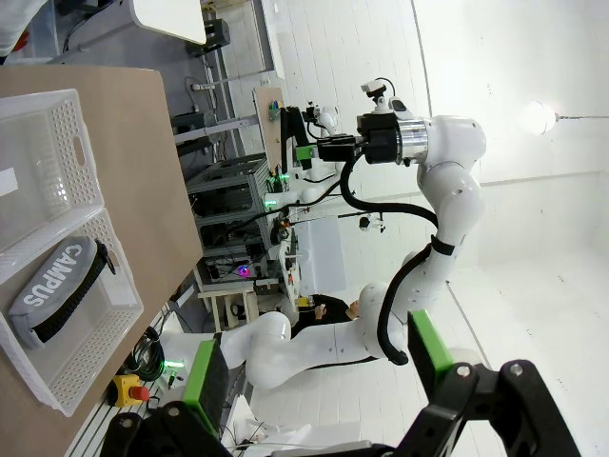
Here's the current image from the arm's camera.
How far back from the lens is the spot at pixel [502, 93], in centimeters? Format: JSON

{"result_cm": 340.3}

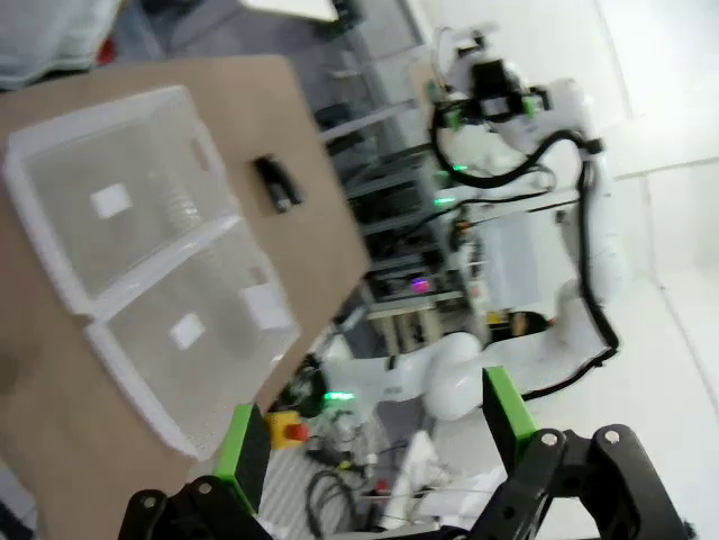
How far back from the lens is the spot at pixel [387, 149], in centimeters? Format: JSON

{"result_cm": 383.2}

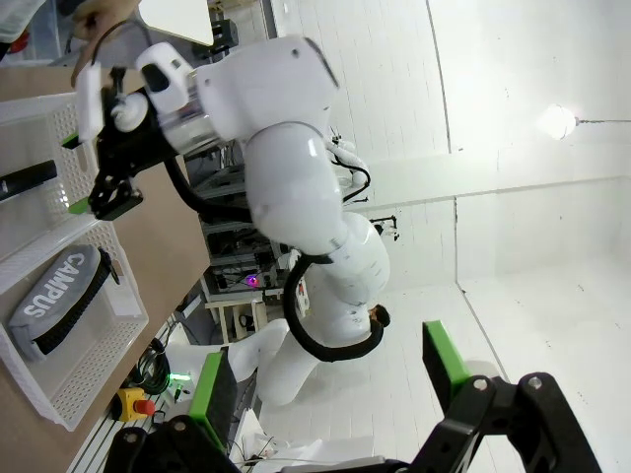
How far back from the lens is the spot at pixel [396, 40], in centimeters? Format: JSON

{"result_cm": 332.3}

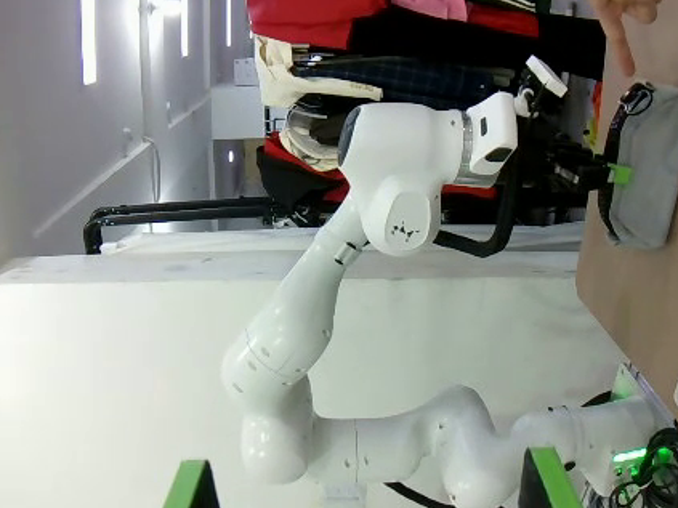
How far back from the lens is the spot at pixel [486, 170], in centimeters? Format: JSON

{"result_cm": 61.8}

